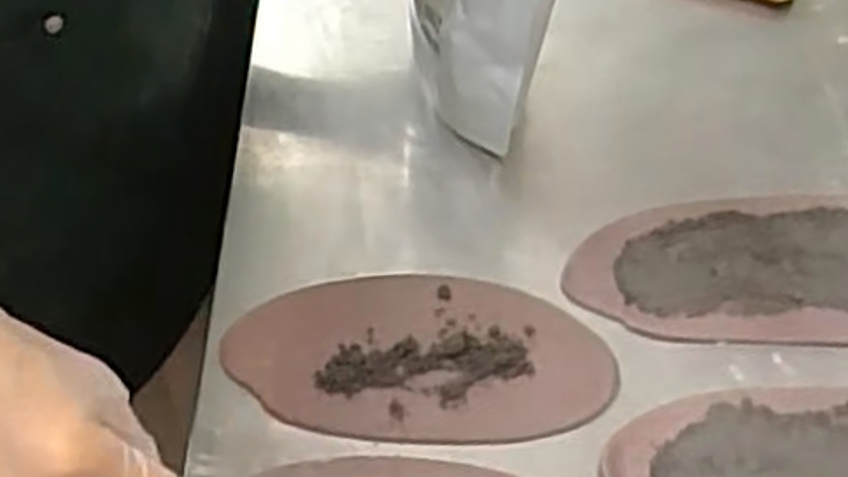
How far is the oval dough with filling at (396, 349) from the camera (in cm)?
55.9
